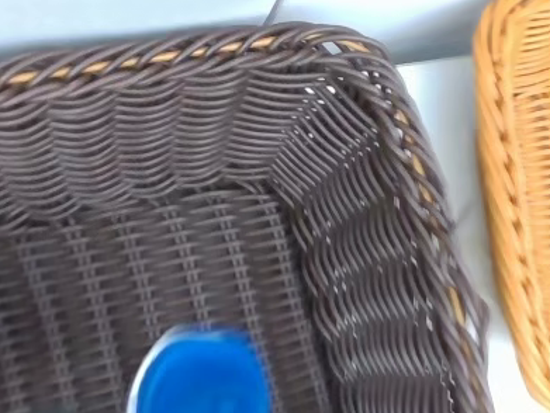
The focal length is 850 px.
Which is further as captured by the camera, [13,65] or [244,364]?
[13,65]

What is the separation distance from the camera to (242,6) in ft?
1.00

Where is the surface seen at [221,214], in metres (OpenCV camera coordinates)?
(-0.024, 0.003, 0.381)

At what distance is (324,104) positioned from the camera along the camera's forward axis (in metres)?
0.33

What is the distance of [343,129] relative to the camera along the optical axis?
1.102ft

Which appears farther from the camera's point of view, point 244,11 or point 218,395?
point 244,11

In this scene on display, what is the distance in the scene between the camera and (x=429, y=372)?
314 millimetres

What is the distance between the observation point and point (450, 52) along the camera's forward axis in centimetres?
42.5

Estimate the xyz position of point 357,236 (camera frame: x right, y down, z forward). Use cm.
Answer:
(3.4, 1.2, 34.7)

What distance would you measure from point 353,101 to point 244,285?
0.10 metres

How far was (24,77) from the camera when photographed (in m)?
0.29

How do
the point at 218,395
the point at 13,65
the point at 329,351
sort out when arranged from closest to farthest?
the point at 218,395 → the point at 13,65 → the point at 329,351

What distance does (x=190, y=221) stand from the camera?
1.239 ft

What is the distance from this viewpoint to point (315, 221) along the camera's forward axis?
0.38 metres

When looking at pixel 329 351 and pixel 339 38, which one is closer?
pixel 339 38

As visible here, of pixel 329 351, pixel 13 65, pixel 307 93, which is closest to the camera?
pixel 13 65

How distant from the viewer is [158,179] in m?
0.37

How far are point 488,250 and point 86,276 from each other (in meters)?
0.19

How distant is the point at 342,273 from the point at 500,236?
0.225 ft

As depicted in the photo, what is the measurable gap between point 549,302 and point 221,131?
18.6 centimetres

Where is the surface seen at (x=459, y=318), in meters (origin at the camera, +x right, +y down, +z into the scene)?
(0.066, 0.040, 0.302)

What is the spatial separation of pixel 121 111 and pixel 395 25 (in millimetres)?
129

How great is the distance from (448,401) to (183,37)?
16.0cm
